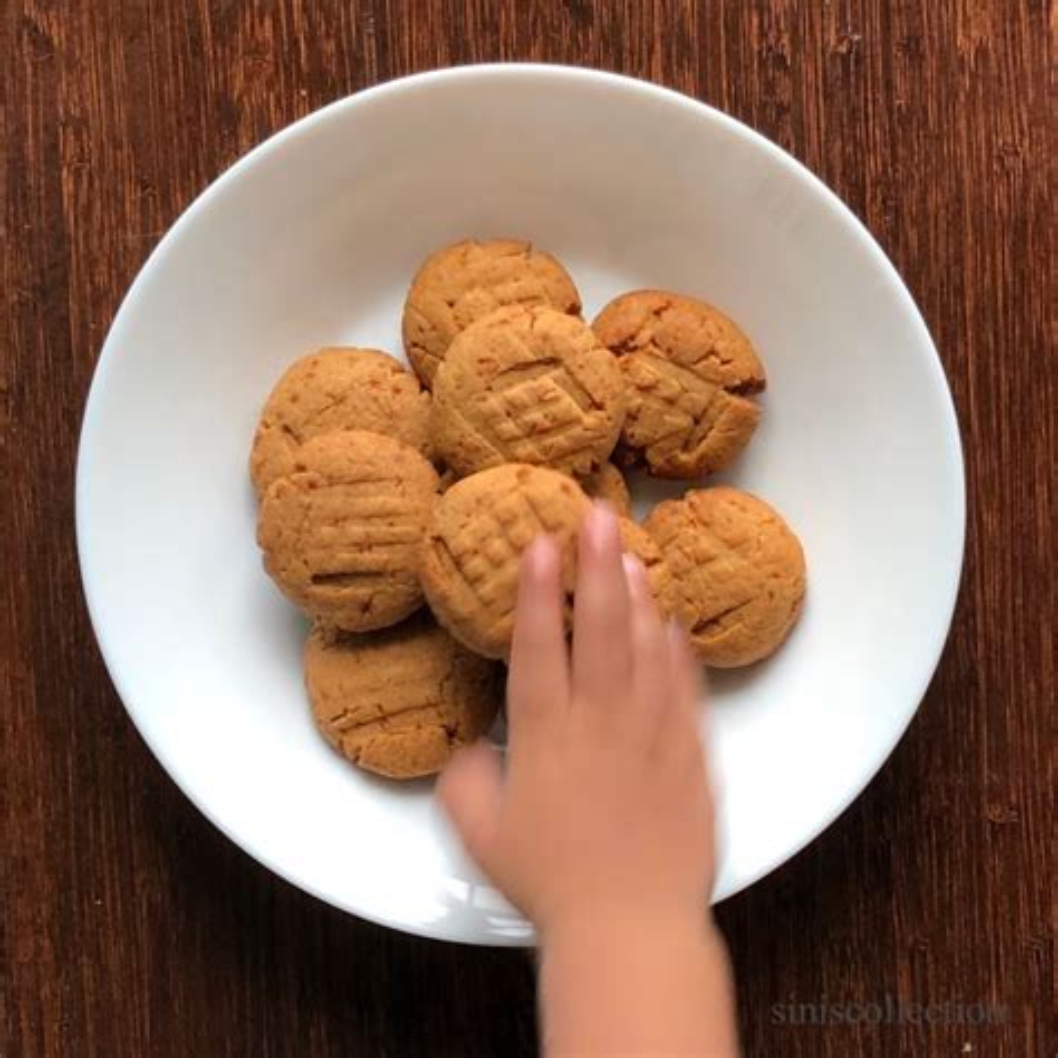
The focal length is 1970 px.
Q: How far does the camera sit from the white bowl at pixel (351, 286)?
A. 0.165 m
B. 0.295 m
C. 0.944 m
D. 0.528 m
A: D
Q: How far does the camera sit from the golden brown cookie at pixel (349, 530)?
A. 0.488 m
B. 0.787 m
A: A
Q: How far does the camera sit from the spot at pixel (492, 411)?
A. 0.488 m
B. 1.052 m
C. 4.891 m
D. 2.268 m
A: A
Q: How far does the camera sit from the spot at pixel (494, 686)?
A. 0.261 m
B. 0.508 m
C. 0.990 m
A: B
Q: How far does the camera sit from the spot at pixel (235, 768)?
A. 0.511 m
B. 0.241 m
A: A
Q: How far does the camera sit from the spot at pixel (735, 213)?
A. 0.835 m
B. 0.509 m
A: B
